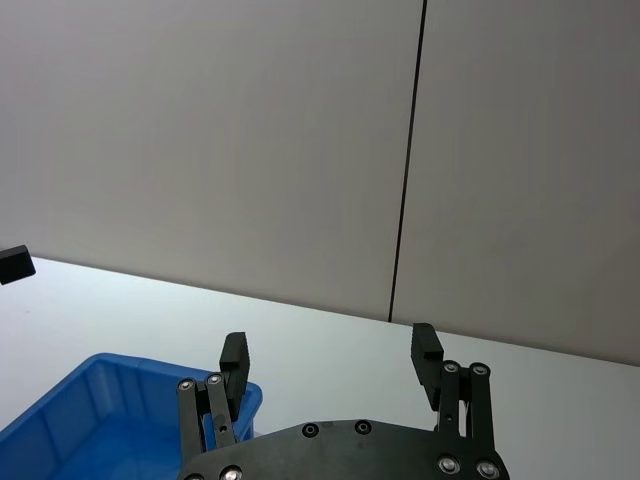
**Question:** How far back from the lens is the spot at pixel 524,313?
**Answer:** 505 mm

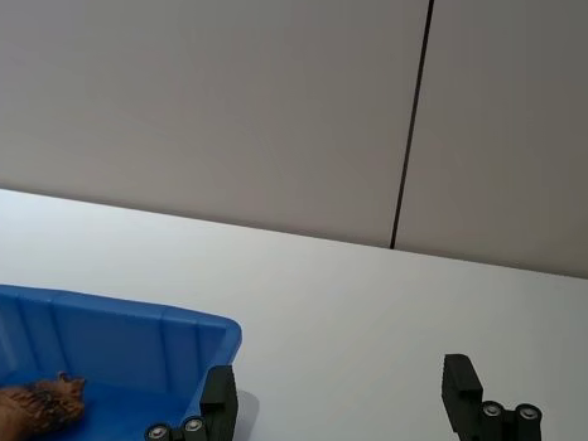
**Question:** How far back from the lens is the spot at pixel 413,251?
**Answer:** 531 mm

